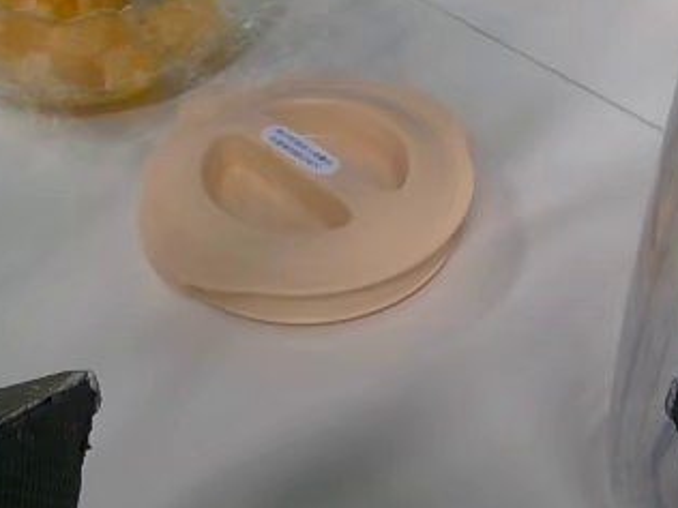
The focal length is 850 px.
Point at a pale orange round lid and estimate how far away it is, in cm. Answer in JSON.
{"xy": [301, 202], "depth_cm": 32.0}
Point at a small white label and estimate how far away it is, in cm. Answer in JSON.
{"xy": [297, 148], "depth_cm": 32.9}
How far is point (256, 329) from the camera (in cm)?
30.3
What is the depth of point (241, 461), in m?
0.265
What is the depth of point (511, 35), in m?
0.423
